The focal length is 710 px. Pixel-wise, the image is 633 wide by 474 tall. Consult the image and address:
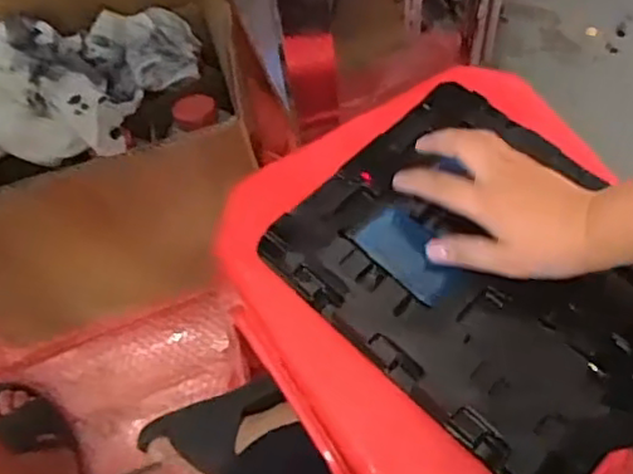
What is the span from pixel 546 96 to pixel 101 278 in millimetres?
825

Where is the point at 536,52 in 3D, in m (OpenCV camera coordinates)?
(0.409, -0.344, 1.272)

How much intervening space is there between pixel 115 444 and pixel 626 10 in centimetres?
115.3

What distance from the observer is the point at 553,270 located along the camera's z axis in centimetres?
45.2

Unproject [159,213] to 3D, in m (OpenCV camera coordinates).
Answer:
(-0.180, -0.028, 0.858)

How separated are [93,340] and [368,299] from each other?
65.0 centimetres

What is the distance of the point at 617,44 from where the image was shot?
1265 millimetres

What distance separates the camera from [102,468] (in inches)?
38.07

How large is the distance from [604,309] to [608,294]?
1.1cm

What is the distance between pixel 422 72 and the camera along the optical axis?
3.993 ft

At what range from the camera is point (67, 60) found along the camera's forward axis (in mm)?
878

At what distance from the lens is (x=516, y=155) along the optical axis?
486 mm

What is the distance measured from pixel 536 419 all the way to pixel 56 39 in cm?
71.3

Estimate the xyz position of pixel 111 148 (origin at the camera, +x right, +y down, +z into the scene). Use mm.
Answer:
(-225, -98, 829)

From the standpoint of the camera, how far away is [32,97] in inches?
33.34

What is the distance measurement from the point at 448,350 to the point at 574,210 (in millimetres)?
127

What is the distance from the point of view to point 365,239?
0.529 metres

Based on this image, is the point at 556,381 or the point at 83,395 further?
the point at 83,395

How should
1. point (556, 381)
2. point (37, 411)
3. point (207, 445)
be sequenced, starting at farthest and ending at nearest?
point (37, 411) > point (207, 445) > point (556, 381)

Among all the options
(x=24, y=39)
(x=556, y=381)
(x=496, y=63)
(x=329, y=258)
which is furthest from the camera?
(x=496, y=63)

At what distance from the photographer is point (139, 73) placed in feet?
2.942

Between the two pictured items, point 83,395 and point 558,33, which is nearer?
point 83,395

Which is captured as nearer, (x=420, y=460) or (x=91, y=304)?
(x=420, y=460)
